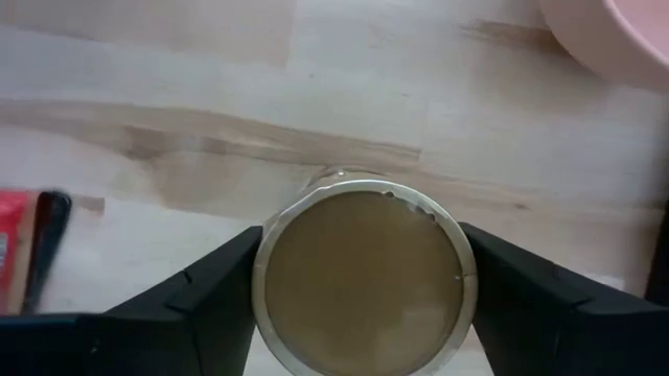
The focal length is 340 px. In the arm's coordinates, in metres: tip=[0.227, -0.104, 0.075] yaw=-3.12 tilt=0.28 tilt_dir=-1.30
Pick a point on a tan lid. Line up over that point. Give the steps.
Tan lid: pixel (364, 277)
Spot straight below the gripper: (365, 244)
Error right in the picture ≈ 0.000 m
Error up in the picture ≈ -0.003 m
Picture right, in the arm's axes = (cos(yaw), sin(yaw)) = (cos(-3.12), sin(-3.12)) = (-1.000, -0.022)
Picture up, in the arm's axes = (-sin(yaw), cos(yaw)) = (0.022, -1.000)
Move = error right × picture right + error up × picture up = 0.000 × (-1.000, -0.022) + (-0.003) × (0.022, -1.000) = (0.000, 0.003) m
Target = tip + move = (0.227, -0.104) + (0.000, 0.003) = (0.227, -0.101) m
Distance to move = √(0.000² + 0.003²) = 0.003 m
Lined up already (within 0.02 m)? 0.003 < 0.02, so yes
